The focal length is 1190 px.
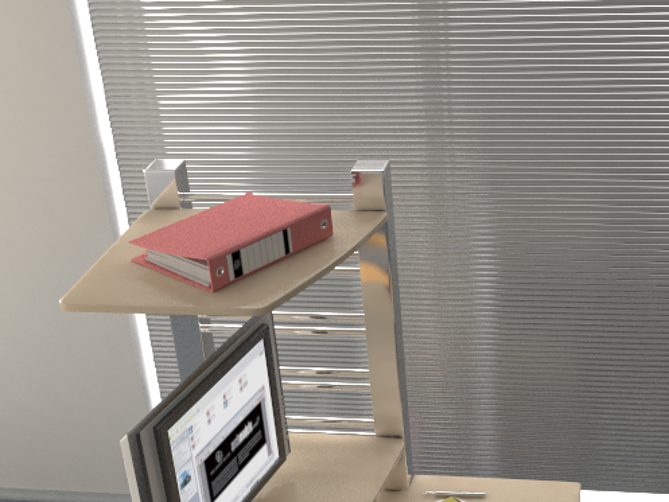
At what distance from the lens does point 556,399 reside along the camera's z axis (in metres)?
3.76

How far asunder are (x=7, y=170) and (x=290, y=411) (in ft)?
3.87

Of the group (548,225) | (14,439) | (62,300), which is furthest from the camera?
(14,439)

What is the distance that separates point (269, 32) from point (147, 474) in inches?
64.3

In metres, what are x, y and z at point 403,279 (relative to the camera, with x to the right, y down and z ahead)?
(0.21, 0.09, 3.70)

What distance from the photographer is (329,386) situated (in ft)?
9.36

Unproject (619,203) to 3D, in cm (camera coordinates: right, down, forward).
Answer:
(83, -14, 344)

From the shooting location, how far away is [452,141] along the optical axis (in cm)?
348

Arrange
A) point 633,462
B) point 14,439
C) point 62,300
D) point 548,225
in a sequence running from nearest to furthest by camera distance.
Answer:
point 62,300
point 548,225
point 633,462
point 14,439

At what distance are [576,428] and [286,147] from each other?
1.29 meters

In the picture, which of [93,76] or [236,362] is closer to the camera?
[236,362]

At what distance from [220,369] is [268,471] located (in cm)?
35

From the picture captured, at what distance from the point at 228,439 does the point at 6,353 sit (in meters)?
1.86

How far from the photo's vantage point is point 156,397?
4144 mm

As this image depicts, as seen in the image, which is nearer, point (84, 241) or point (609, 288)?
point (609, 288)

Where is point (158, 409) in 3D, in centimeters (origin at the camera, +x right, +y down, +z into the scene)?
(-33, 30, 224)

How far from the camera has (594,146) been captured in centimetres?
338

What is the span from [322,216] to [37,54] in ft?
4.93

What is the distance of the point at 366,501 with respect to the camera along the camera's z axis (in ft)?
8.57

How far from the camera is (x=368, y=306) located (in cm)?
271

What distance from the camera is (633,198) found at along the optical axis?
11.2 ft

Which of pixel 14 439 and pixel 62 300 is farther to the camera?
pixel 14 439

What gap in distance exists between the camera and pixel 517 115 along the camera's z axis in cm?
340
